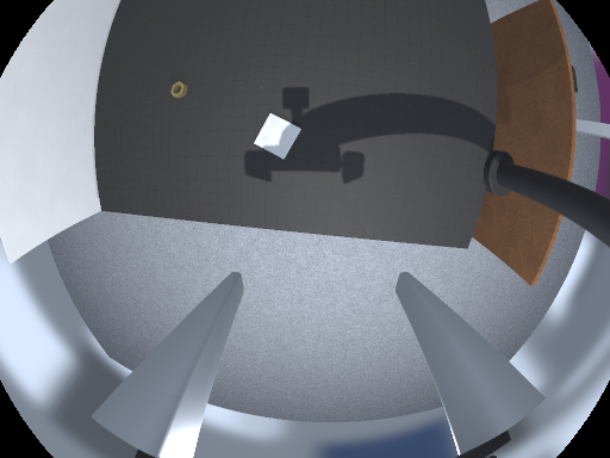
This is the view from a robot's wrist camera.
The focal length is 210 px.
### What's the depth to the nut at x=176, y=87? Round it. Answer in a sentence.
The distance from the camera to the nut at x=176, y=87 is 0.26 m.

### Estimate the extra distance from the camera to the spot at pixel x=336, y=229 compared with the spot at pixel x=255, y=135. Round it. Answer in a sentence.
The depth gap between the spot at pixel x=255, y=135 and the farther spot at pixel x=336, y=229 is 0.05 m.

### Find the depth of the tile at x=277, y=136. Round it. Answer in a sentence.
The distance from the camera to the tile at x=277, y=136 is 0.29 m.

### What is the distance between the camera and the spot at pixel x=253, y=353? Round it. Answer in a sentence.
From the viewpoint of this photo, the spot at pixel x=253, y=353 is 1.93 m away.

